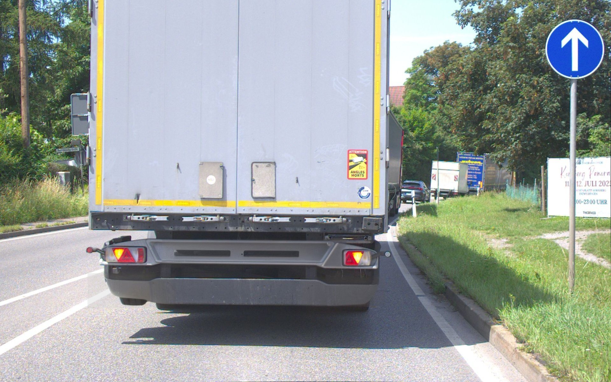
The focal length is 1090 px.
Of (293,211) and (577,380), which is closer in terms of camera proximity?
(577,380)

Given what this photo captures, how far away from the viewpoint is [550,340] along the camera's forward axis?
866 cm

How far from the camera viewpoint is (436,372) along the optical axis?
8.50 metres

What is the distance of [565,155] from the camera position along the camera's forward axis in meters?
36.3

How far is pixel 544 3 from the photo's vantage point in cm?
3810

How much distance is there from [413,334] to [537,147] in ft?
86.4

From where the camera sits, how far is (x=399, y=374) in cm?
834

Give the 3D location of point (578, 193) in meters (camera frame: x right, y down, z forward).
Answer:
(8.29, 0.20, 32.90)

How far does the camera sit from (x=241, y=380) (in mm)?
8262

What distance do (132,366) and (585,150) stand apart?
84.7 feet

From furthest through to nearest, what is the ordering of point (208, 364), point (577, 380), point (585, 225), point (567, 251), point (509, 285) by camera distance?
point (585, 225) → point (567, 251) → point (509, 285) → point (208, 364) → point (577, 380)

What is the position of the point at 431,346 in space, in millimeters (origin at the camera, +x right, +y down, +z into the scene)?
(1121, 1388, 9570)

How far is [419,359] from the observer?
9.05 metres

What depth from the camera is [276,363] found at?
8.73m

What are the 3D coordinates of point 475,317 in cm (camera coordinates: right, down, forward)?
(177, 133, 1123)

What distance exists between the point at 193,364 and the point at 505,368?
249 cm

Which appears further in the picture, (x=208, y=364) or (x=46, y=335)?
(x=46, y=335)

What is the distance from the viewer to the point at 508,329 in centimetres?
969

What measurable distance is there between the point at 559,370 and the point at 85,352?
13.0ft

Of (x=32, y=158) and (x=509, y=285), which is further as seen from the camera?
(x=32, y=158)

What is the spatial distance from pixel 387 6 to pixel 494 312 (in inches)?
134

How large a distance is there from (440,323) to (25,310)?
14.7 feet

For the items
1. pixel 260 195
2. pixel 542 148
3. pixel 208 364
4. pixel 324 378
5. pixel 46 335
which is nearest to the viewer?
pixel 324 378
